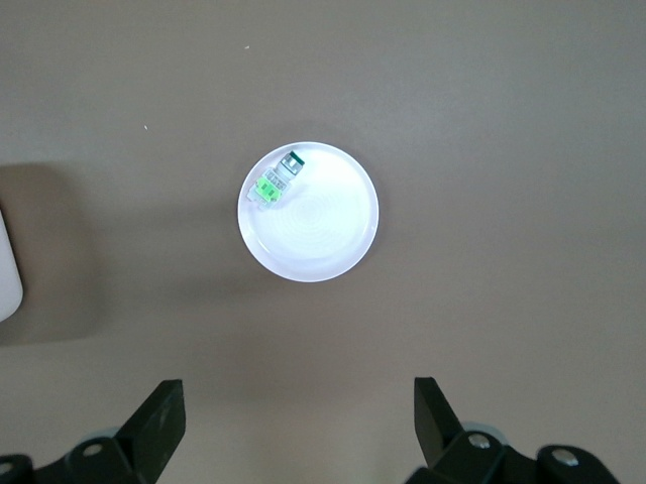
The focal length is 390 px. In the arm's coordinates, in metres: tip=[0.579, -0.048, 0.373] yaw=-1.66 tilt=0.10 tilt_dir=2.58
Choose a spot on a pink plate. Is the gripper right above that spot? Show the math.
Pink plate: pixel (309, 211)
Going straight down, the gripper lands at: (326, 232)
Offset right in the picture ≈ -0.023 m
Offset up in the picture ≈ 0.029 m
Picture right, in the arm's axes = (cos(yaw), sin(yaw)) = (cos(-1.66), sin(-1.66)) = (-0.089, -0.996)
Picture up, in the arm's axes = (-sin(yaw), cos(yaw)) = (0.996, -0.089)
Move = offset right * picture right + offset up * picture up = -0.023 * (-0.089, -0.996) + 0.029 * (0.996, -0.089) = (0.031, 0.020) m
Target = tip + move = (0.579, -0.048) + (0.031, 0.020) = (0.610, -0.028) m
Length of the move = sqrt(0.031^2 + 0.020^2) = 0.037 m
Lined up (within 0.02 m)? 0.037 >= 0.02, so no
